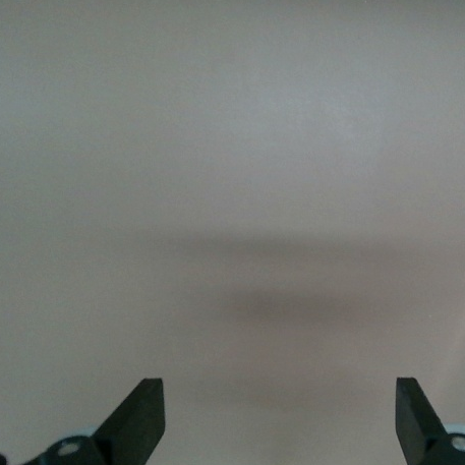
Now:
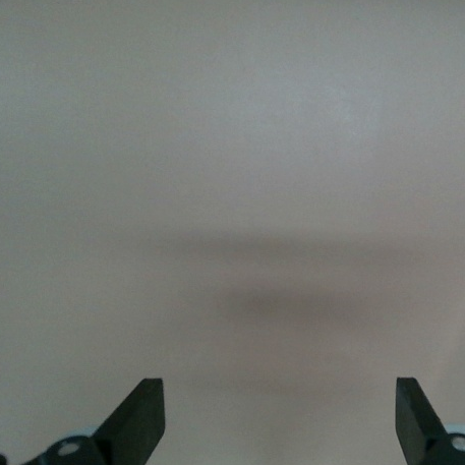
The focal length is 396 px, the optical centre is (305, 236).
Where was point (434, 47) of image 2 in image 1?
[437, 64]
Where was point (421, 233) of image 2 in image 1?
[424, 245]
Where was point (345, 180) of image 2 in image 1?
[349, 194]
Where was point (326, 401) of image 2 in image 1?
[330, 408]
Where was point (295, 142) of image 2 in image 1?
[300, 157]
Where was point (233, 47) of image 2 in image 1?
[240, 64]
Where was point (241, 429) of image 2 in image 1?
[247, 435]
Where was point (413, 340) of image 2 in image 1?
[415, 349]
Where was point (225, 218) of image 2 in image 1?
[232, 230]
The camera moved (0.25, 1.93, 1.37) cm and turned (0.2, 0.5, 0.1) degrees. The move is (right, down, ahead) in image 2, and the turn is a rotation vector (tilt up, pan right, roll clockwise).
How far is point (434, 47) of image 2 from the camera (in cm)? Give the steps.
Match in image 1: (437, 64)
Lens distortion: small
Without the rotation = (437, 64) rotated by (-0.2, -0.5, -0.1) degrees = (433, 66)
Shift in y = 66 − 47 = 19 px
Pixels from centre = 66 − 236 = -170 px
Depth = (focal length × move down − pixels from centre × move ahead) ÷ shift = (396 × 1.93 − (-170) × 1.37) ÷ 19 = (764.28 − (-232.9)) ÷ 19 = 997.18 ÷ 19 = 52.5 cm
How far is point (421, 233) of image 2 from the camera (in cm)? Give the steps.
Match in image 1: (424, 245)
Lens distortion: small
Without the rotation = (424, 245) rotated by (-0.2, -0.5, -0.1) degrees = (420, 246)
Shift in y = 246 − 233 = 13 px
Pixels from centre = 246 − 236 = 10 px
Depth = (focal length × move down − pixels from centre × move ahead) ÷ shift = (396 × 1.93 − 10 × 1.37) ÷ 13 = (764.28 − 13.7) ÷ 13 = 750.58 ÷ 13 = 57.7 cm
